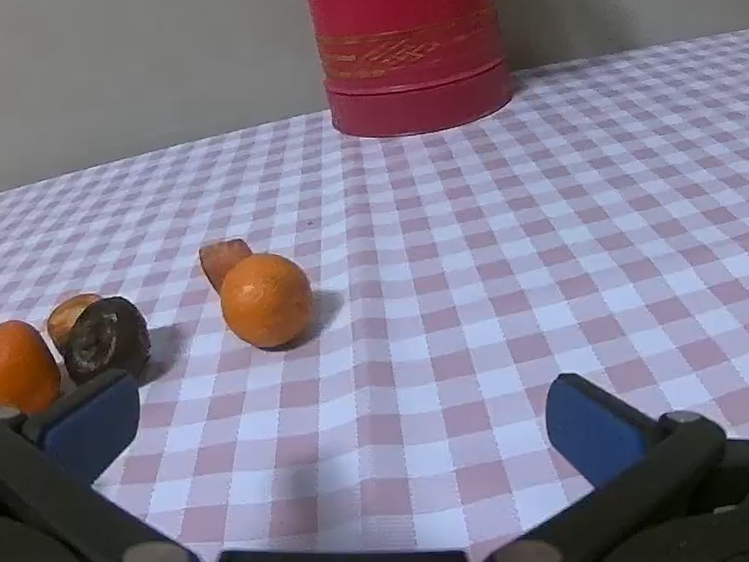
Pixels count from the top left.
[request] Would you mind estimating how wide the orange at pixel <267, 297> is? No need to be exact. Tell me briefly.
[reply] 4 centimeters, roughly.
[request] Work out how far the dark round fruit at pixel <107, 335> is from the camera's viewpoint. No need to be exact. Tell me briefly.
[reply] The dark round fruit at pixel <107, 335> sits about 24 centimeters away.
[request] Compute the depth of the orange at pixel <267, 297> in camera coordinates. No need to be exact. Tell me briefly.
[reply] Roughly 24 centimeters.
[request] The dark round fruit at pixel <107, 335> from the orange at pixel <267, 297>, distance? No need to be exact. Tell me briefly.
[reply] That's roughly 7 centimeters.
